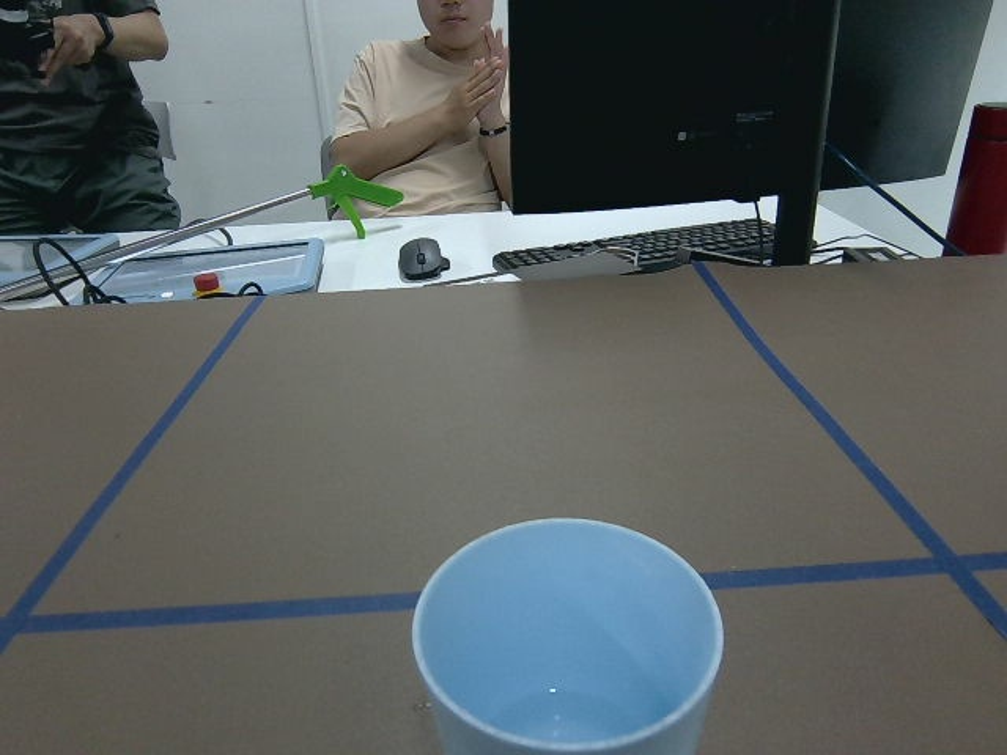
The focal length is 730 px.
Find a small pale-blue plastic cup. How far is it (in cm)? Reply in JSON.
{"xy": [568, 636], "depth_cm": 22.8}
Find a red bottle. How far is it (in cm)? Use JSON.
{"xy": [977, 227], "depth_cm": 74.0}
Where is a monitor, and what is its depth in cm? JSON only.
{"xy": [663, 101], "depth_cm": 72.2}
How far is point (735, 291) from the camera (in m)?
0.62
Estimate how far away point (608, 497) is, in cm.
36.6
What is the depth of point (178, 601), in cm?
31.2
